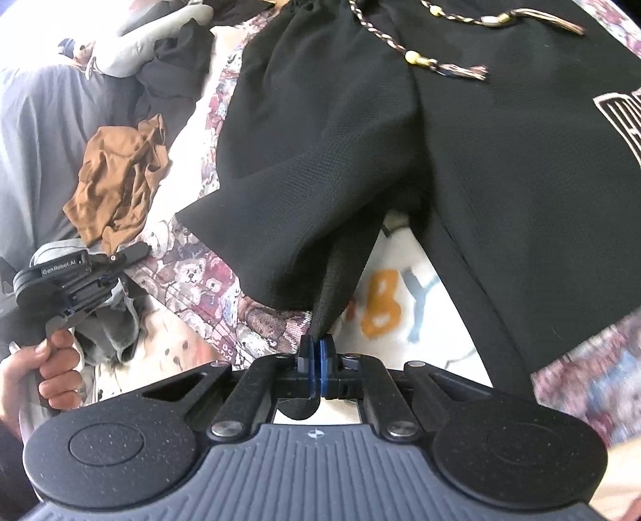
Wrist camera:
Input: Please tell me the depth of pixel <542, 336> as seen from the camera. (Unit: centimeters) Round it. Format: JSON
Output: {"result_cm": 12}
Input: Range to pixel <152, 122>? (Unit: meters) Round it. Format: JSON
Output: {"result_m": 0.40}
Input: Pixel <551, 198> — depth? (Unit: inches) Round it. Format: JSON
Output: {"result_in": 5}
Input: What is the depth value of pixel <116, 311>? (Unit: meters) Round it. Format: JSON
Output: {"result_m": 0.36}
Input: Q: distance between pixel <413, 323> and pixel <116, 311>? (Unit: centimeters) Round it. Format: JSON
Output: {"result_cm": 40}
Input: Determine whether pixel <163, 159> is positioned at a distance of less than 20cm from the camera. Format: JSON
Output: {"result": false}
